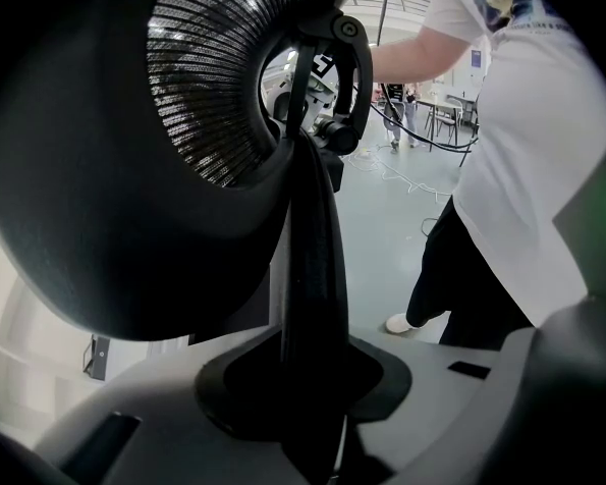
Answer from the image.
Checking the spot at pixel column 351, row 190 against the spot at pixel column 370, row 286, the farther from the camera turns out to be the spot at pixel column 351, row 190.
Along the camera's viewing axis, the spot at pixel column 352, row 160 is 190 centimetres out.
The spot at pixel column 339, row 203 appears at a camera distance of 145 centimetres.
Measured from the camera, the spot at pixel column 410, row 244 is 100 centimetres away.
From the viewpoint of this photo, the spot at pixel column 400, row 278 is 89 centimetres away.
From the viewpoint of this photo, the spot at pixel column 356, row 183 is 157 centimetres away.
